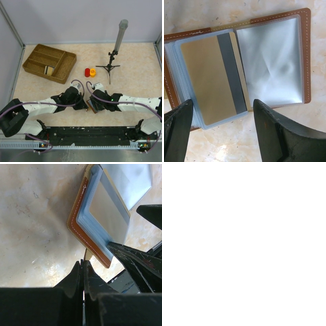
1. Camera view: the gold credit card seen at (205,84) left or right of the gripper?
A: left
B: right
A
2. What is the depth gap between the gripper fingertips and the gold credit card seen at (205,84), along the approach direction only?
1.0 centimetres
